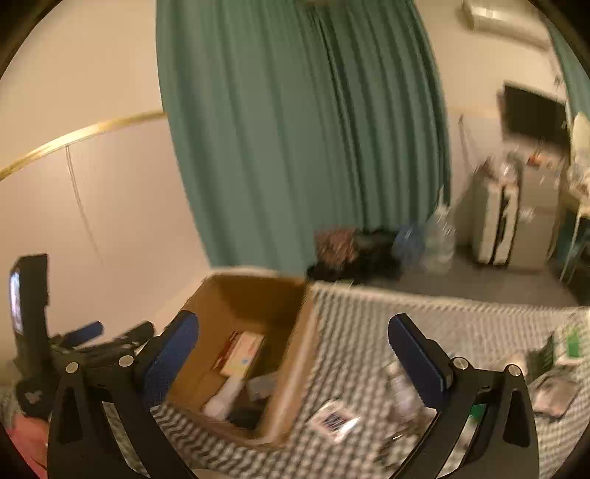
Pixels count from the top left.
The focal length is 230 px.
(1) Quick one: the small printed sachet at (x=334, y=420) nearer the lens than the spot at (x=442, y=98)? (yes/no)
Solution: yes
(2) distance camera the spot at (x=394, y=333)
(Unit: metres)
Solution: 0.096
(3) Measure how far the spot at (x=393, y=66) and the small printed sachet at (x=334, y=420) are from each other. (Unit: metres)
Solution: 2.180
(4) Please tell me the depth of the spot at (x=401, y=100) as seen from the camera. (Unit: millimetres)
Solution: 1430
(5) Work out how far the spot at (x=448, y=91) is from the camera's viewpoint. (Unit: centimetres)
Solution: 113.5
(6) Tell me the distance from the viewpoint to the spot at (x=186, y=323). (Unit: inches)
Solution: 3.5
